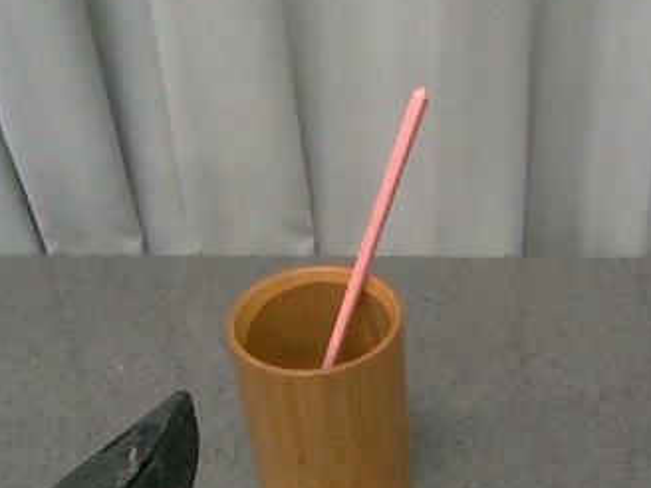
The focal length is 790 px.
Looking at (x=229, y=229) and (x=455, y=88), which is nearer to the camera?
(x=455, y=88)

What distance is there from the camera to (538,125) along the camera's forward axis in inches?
23.93

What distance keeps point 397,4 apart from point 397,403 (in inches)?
11.63

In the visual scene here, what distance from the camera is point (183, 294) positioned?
62.3 cm

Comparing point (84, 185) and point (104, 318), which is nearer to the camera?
point (104, 318)

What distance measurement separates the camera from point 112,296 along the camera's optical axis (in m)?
0.629

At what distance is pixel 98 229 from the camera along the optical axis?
2.208ft

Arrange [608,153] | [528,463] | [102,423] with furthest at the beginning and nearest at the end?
[608,153], [102,423], [528,463]

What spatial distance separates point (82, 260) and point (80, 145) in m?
0.102

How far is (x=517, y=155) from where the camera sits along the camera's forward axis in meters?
0.598

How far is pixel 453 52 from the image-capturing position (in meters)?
0.544

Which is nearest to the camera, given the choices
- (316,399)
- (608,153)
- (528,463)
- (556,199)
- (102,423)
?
(316,399)

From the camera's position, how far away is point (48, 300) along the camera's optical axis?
63.1 centimetres

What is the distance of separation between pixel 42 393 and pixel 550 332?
1.119ft

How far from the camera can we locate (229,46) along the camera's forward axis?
563mm

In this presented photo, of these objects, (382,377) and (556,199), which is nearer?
(382,377)

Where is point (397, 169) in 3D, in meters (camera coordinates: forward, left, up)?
(0.374, -0.035, 0.035)

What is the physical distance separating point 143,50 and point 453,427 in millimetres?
352

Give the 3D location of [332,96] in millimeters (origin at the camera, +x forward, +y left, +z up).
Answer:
(606, -6, 113)

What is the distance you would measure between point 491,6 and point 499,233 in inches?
7.26

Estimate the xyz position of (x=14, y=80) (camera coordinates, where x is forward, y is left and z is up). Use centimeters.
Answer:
(59.2, 21.7, 11.6)

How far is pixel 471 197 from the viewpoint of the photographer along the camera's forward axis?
1.999ft

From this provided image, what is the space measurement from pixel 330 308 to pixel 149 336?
215mm
